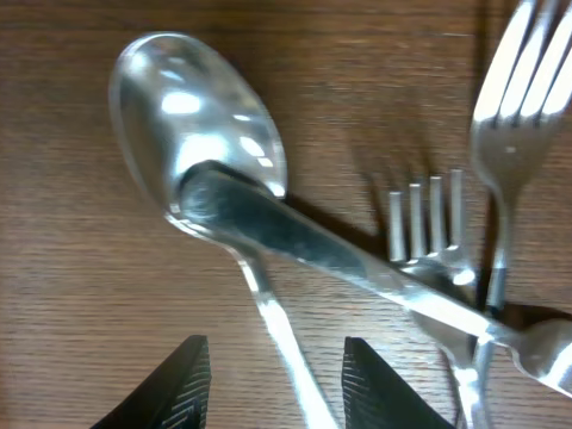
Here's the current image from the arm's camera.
For a straight-on approach to the long metal handle at (311, 397), what lateral and vertical repositioning does the gripper need first? Reply in plain English.
Adjust 1.5 cm right and 5.5 cm down.
State the gripper-frame displacement from the fingertips to the metal fork at (528, 87). Reply in plain English.
Head 7.6 cm right, 5.8 cm up and 4.7 cm forward.
